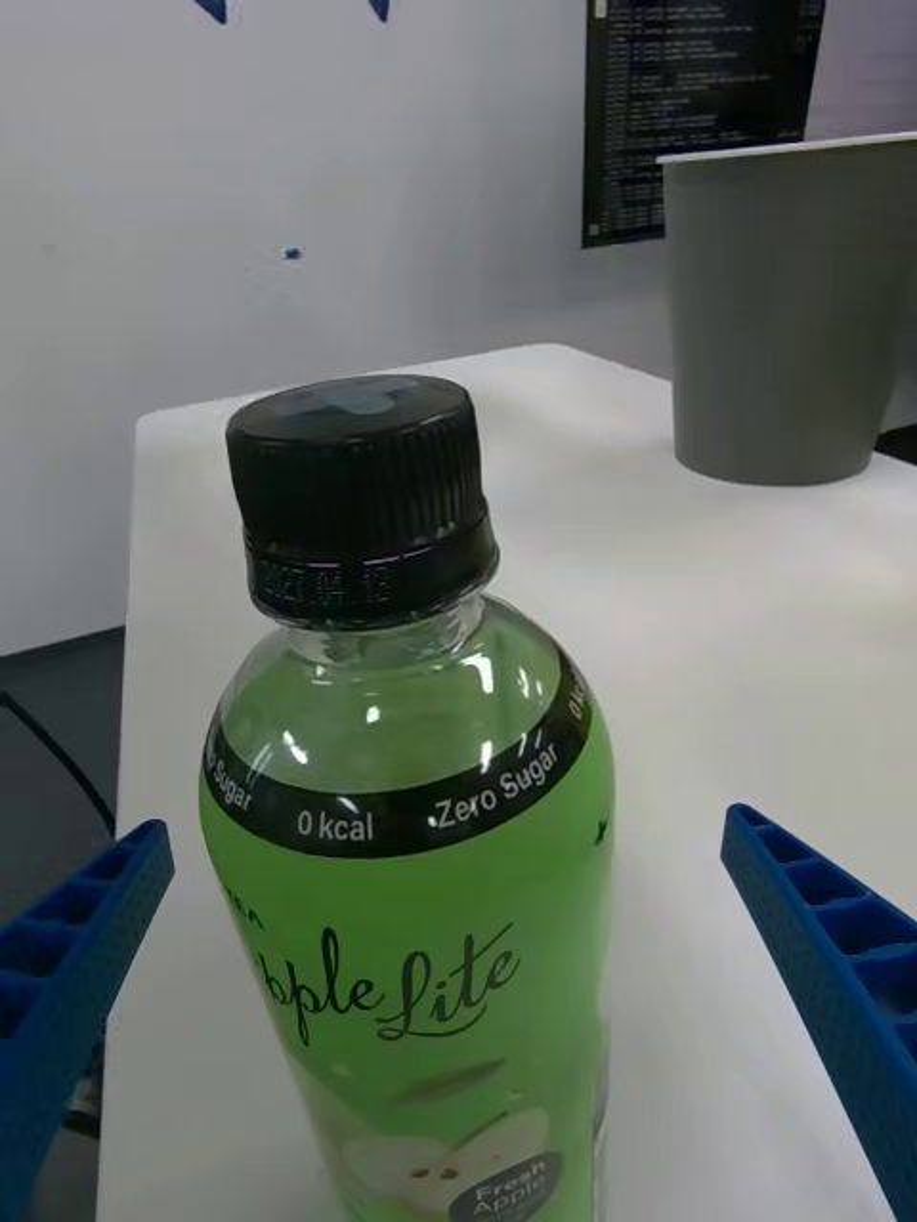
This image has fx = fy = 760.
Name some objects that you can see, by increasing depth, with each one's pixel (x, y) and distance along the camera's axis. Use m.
green plastic bottle: [407, 783], 0.089 m
gray bucket: [791, 268], 0.489 m

